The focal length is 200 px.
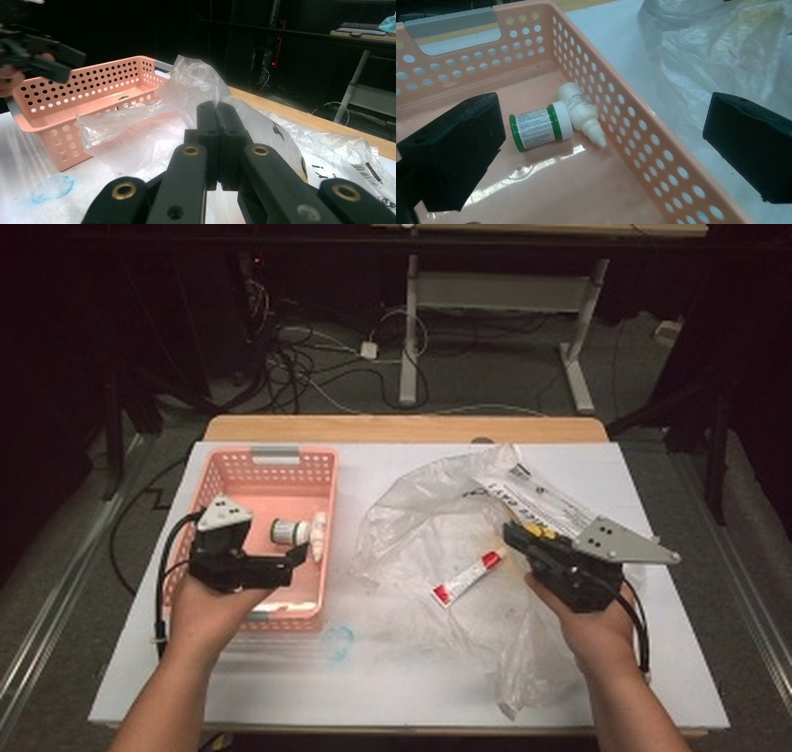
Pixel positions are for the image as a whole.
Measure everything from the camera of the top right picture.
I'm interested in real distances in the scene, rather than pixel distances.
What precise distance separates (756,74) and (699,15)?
16.7cm

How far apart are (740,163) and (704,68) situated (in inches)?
11.03

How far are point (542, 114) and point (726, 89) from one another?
0.841 ft

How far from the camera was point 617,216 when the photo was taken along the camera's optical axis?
0.605 feet

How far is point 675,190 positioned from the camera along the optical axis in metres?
0.156

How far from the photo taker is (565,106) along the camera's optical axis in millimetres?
201

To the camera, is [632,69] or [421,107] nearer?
[421,107]

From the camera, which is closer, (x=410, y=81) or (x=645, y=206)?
(x=645, y=206)

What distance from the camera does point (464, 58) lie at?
0.228m

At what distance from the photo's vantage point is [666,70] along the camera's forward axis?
0.298 m

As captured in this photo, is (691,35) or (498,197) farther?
(691,35)

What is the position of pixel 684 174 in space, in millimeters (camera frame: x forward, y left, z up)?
(141, -63, -43)

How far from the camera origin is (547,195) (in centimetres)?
18.9

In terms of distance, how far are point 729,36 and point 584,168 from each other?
36.1cm

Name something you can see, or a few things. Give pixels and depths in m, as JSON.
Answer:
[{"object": "white dropper bottle", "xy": [583, 114], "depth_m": 0.209}, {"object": "green-banded label", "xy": [540, 125], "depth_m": 0.192}, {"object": "white table", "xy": [620, 28], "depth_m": 0.354}]

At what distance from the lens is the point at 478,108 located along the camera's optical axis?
7.0 cm

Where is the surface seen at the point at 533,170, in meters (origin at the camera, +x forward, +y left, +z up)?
(0.201, 0.060, -0.058)

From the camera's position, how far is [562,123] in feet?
0.643
